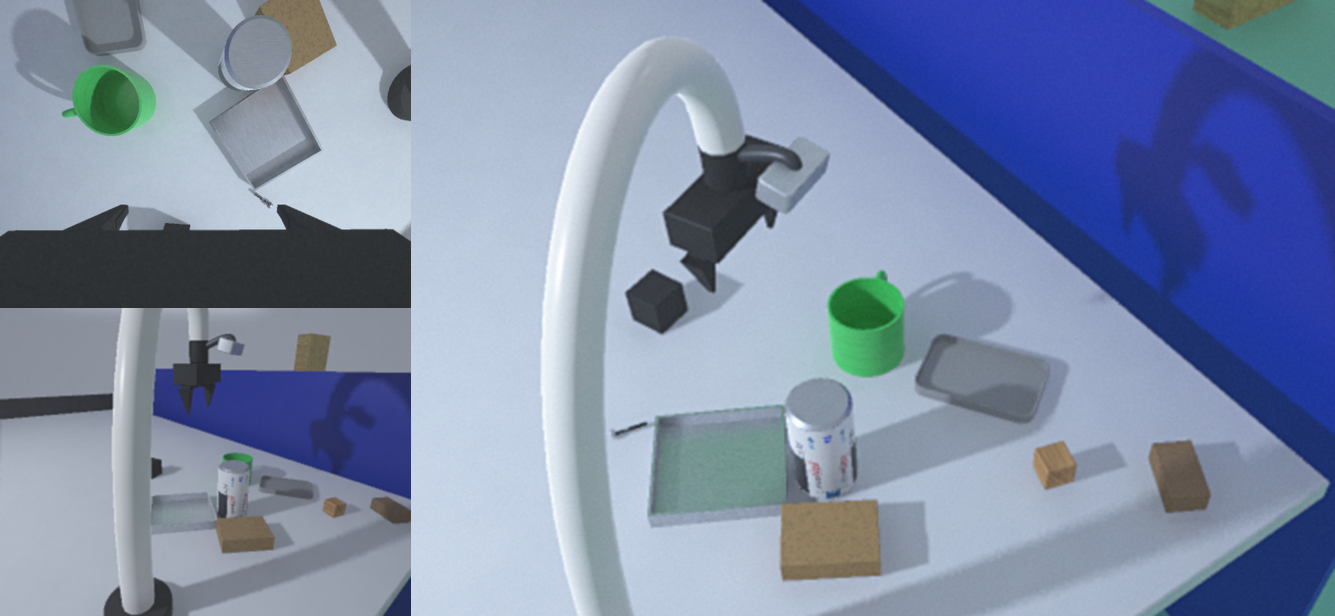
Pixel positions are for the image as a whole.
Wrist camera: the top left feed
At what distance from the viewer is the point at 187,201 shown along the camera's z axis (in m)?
0.38

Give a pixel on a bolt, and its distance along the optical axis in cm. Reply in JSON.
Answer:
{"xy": [263, 199], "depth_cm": 36.6}

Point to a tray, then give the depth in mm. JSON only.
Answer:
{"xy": [267, 134], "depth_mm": 338}

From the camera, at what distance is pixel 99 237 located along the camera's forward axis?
0.204ft

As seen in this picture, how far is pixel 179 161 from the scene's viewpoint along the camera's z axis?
0.35 m

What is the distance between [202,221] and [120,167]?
0.18m

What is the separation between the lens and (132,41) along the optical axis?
0.985ft

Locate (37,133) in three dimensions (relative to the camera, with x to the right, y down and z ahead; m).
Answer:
(-0.284, -0.035, 0.343)

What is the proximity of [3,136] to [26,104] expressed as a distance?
75mm

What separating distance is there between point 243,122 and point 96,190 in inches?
11.40

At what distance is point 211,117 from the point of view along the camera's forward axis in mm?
333

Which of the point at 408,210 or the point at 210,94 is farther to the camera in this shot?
the point at 408,210

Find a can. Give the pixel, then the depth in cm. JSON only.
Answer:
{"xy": [255, 54], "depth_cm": 19.6}

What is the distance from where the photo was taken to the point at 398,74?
1.022 feet

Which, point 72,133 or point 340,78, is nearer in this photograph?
point 340,78

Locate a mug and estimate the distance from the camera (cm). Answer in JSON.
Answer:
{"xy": [112, 100], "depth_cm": 32.3}

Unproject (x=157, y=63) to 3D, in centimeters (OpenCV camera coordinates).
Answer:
(-7.3, -13.8, 31.1)

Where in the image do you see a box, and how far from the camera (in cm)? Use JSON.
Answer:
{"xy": [302, 29], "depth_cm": 27.1}

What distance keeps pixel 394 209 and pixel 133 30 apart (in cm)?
54.2

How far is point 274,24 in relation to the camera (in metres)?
0.19

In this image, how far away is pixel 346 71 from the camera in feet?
1.03
